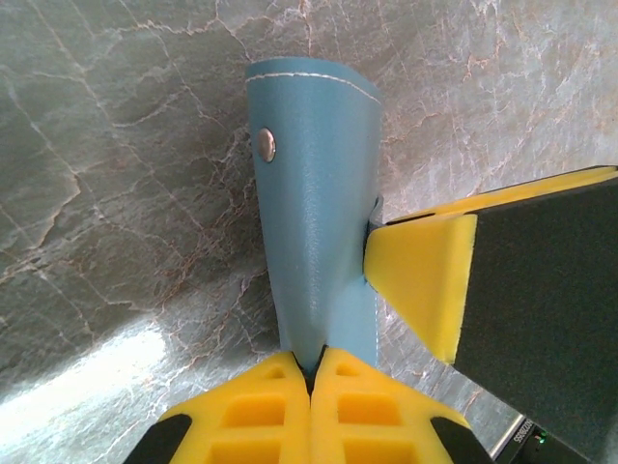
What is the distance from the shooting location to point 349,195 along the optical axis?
87 millimetres

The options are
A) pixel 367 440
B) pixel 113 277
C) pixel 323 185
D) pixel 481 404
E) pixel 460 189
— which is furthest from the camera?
pixel 481 404

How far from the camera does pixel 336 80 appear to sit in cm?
7.6

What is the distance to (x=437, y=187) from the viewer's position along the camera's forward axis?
0.633 feet

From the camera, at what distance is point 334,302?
9.1 cm

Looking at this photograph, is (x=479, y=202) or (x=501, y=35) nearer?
(x=479, y=202)

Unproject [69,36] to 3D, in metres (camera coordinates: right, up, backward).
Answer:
(-0.053, 0.044, -0.084)

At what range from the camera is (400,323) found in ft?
0.632

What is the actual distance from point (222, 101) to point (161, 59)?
19 mm

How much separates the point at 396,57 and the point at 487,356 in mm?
123

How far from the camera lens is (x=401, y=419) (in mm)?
63

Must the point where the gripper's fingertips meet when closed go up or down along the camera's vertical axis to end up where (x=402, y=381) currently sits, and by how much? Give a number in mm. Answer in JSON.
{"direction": "down", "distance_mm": 45}

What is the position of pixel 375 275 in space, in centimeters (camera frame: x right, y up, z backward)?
(2.0, -1.2, -10.8)

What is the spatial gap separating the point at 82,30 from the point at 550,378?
126 mm

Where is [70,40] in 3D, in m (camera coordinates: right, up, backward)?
(-0.053, 0.043, -0.084)

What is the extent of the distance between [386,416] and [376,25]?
136 millimetres

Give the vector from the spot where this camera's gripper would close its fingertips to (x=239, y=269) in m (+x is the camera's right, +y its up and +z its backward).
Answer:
(-0.022, 0.023, -0.031)

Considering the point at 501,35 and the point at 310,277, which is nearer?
the point at 310,277

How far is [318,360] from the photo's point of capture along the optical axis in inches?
3.36

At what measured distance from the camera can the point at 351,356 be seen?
0.086 metres

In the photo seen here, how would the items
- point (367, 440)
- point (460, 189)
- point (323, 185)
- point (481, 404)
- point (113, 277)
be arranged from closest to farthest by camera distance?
point (367, 440)
point (323, 185)
point (113, 277)
point (460, 189)
point (481, 404)

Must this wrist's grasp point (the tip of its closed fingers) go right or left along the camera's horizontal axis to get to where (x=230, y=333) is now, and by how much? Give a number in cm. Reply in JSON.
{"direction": "left", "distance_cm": 2.6}

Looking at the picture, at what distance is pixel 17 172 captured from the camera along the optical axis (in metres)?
0.083

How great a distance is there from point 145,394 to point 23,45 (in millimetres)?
93

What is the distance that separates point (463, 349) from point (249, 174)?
78mm

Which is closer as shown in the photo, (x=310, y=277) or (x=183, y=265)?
(x=310, y=277)

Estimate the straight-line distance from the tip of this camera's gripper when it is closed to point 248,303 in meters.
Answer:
0.042
